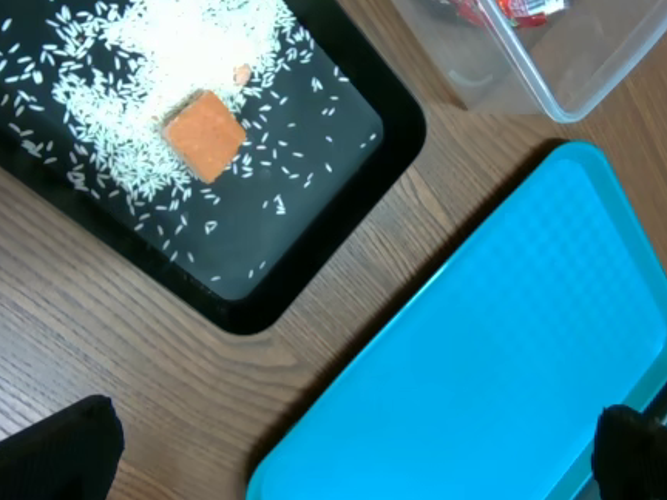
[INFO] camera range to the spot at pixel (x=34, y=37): 269 millimeters
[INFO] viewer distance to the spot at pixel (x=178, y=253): 318 millimeters
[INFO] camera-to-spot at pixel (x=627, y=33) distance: 315 millimeters
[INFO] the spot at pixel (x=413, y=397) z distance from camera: 407 millimeters
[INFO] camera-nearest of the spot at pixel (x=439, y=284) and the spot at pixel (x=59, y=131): The spot at pixel (x=59, y=131)
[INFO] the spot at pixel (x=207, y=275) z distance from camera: 327 millimeters
